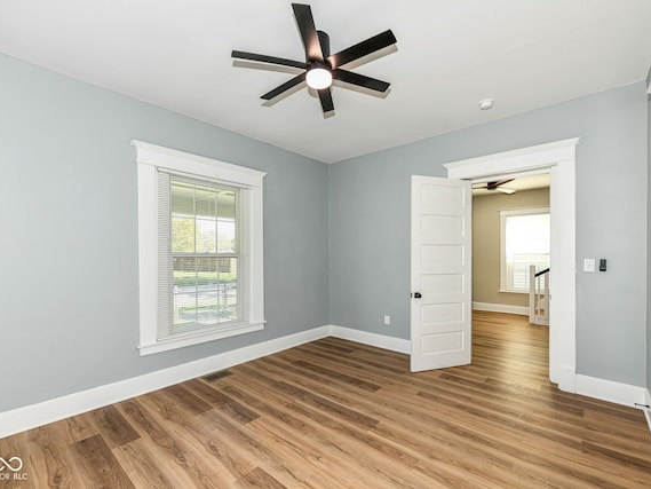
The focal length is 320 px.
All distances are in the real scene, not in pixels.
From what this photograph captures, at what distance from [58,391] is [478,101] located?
4.47 metres

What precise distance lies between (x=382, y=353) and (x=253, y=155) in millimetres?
3097

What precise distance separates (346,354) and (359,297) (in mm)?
905

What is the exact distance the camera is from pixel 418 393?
2982 mm

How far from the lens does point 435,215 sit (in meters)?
3.57

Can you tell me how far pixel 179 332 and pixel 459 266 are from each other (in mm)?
3199

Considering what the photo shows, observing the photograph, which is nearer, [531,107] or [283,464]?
[283,464]

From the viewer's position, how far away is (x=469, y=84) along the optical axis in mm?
2724

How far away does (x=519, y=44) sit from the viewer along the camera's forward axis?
2.18 metres

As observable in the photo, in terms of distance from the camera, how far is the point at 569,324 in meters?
2.92

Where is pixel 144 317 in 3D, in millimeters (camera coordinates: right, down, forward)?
(-1728, 704, 3143)

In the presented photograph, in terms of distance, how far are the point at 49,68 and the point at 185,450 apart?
311 cm

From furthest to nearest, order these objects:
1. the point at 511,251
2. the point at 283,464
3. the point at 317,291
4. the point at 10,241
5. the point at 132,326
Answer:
1. the point at 511,251
2. the point at 317,291
3. the point at 132,326
4. the point at 10,241
5. the point at 283,464

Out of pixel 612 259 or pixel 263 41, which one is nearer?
pixel 263 41

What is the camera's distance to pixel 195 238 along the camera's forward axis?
3600 millimetres

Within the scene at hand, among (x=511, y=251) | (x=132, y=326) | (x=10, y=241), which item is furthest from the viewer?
(x=511, y=251)

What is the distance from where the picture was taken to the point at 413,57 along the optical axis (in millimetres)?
2375

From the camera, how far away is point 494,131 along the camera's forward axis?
11.3ft

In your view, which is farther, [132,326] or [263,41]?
[132,326]

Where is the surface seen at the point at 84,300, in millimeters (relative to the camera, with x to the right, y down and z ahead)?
(-2047, 478, 2812)

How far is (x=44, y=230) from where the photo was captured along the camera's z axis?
2.63 m

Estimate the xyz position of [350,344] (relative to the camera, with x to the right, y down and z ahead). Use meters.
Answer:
(0.38, 1.46, 4.63)

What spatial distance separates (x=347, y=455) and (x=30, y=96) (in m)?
3.55
